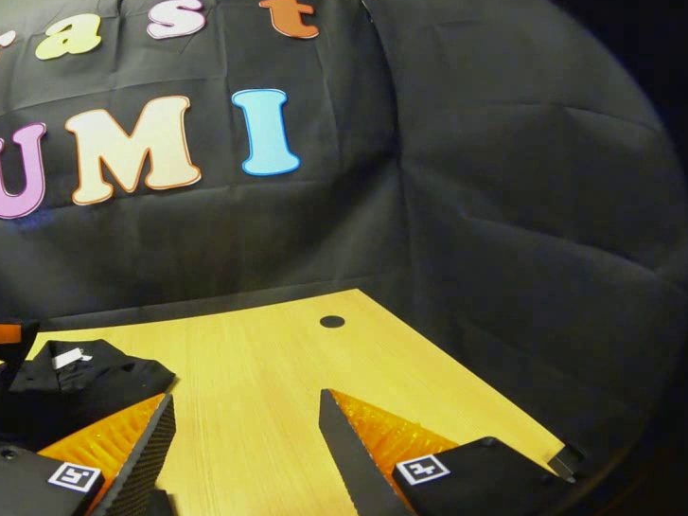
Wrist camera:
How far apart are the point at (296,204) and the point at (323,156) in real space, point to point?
Just about 7.3 inches.
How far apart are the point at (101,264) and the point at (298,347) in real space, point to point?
Just about 24.5 inches.
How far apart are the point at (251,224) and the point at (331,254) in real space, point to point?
Just about 10.7 inches.
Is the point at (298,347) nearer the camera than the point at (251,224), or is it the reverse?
Should be the point at (298,347).
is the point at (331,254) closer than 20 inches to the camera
Nope
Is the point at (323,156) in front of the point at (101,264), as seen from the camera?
Nope
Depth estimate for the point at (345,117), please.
35.0 inches from the camera.
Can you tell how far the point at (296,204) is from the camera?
That's 34.7 inches.
